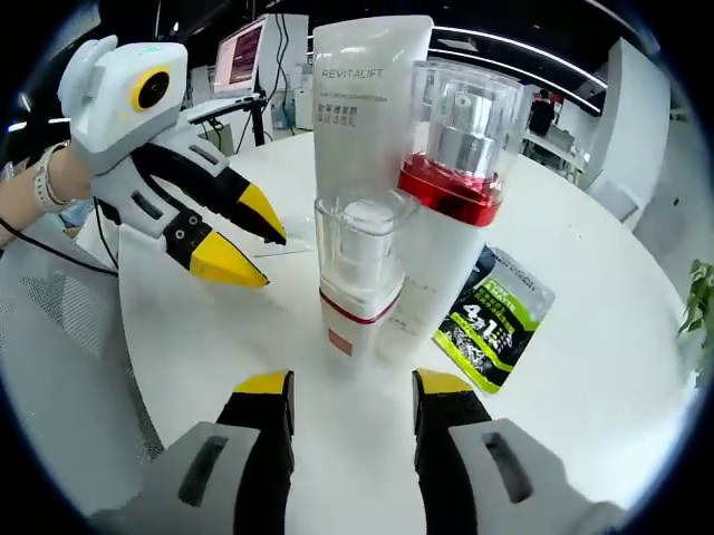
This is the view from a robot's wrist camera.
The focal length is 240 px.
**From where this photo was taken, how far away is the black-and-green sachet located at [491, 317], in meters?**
That's 0.18 meters.

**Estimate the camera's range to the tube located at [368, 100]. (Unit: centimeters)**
That's 8 centimeters.

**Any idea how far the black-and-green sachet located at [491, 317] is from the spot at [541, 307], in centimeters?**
The distance is about 7 centimeters.

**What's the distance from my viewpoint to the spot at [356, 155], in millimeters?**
The depth is 93 millimeters.

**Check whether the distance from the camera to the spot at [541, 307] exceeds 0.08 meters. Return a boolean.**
True

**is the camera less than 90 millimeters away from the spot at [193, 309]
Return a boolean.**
False

